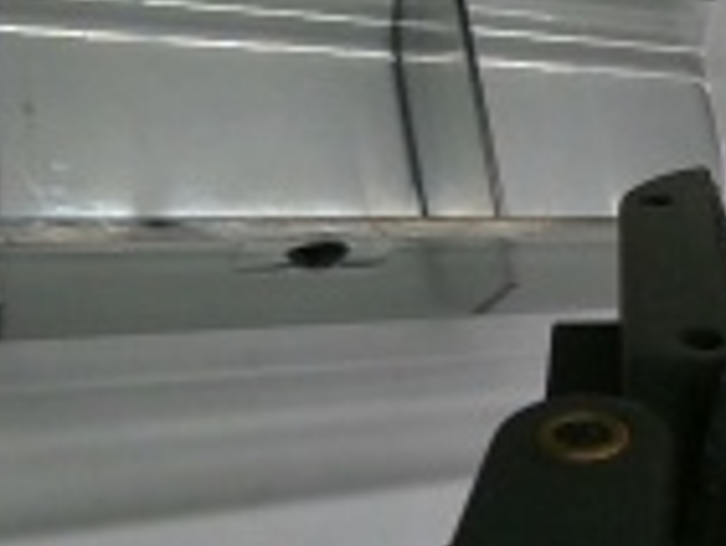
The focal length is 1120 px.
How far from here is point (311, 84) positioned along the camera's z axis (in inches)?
6.90

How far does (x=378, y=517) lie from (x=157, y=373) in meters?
0.034

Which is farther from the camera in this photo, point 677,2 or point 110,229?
point 677,2

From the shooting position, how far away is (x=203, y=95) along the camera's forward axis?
169mm

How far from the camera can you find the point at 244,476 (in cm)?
15.3

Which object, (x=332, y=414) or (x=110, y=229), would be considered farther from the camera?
(x=332, y=414)

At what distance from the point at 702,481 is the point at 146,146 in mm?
106

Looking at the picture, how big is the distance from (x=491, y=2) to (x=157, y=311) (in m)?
0.084

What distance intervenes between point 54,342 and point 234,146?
36 millimetres

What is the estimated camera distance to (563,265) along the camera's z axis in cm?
13.6

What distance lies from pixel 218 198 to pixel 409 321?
0.031 meters

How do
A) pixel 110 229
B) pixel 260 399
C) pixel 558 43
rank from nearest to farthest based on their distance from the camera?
pixel 110 229 → pixel 260 399 → pixel 558 43

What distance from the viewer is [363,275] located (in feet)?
0.434

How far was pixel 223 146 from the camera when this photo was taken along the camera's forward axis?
0.550 feet

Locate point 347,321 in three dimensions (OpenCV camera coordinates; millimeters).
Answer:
(-1, 6, 152)

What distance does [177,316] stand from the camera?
139mm

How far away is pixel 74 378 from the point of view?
0.152 m

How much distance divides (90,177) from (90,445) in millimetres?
36

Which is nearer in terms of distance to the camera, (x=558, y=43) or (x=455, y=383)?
(x=455, y=383)

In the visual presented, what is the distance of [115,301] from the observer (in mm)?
132

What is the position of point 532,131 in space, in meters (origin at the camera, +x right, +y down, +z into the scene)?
(0.028, -0.023, 0.184)

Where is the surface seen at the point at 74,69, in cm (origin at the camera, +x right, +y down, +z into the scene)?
(-3.7, -2.8, 16.5)

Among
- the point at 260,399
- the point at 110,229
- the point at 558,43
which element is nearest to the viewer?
the point at 110,229
